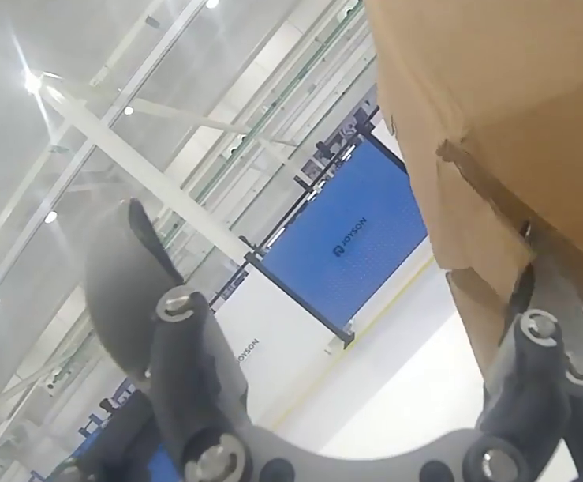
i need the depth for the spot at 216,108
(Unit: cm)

About 593.1 cm.

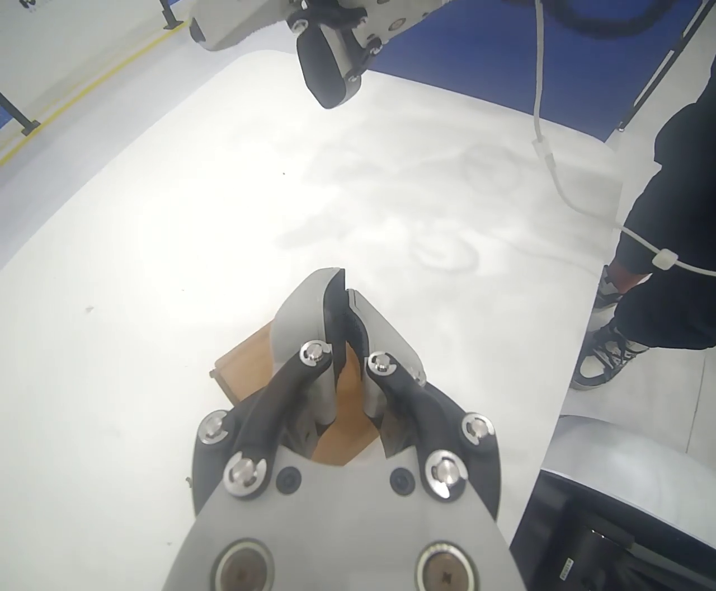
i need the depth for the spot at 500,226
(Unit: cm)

About 25.9 cm.

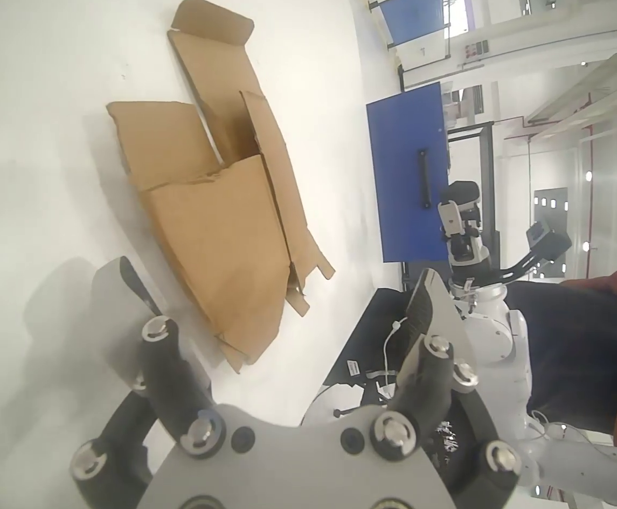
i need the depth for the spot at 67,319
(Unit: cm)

About 9.4 cm.

